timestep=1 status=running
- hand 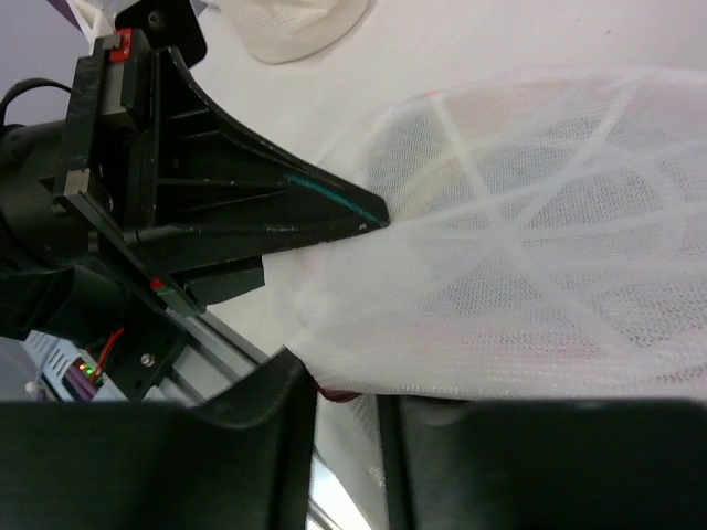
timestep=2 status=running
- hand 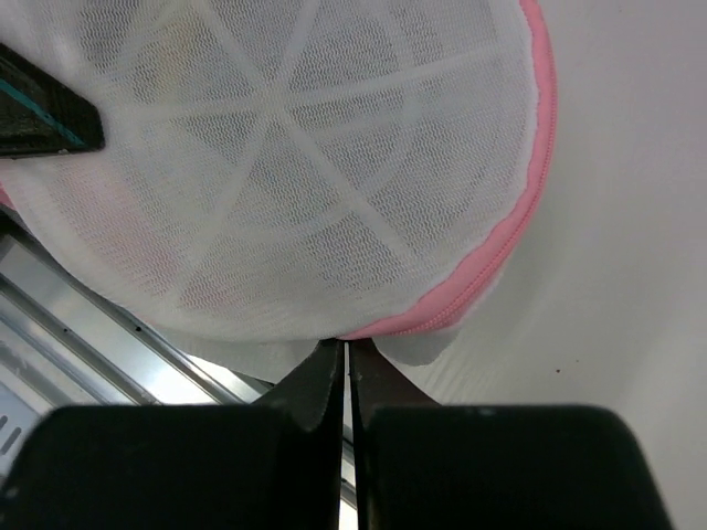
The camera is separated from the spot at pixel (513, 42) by 4.6 inches.
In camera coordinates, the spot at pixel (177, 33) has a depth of 4.7 inches.
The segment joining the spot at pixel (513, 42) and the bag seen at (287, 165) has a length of 2.8 inches.
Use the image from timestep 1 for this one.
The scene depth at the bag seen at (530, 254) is 5.3 inches.
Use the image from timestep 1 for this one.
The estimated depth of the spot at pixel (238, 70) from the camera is 20.2 inches.
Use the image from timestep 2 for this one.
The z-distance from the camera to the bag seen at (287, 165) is 4.6 inches.
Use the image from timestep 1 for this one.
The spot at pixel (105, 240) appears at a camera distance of 5.4 inches.
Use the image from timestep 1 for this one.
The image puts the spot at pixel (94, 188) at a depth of 4.9 inches.
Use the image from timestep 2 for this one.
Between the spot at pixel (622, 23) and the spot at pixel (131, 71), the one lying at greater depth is the spot at pixel (622, 23).
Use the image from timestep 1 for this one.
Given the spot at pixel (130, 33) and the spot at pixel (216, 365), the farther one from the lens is the spot at pixel (216, 365).
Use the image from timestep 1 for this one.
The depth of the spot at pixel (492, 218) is 5.8 inches.
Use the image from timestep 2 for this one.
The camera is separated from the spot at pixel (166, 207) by 4.6 inches.
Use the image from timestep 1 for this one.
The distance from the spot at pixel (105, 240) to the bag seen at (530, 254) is 5.3 inches.
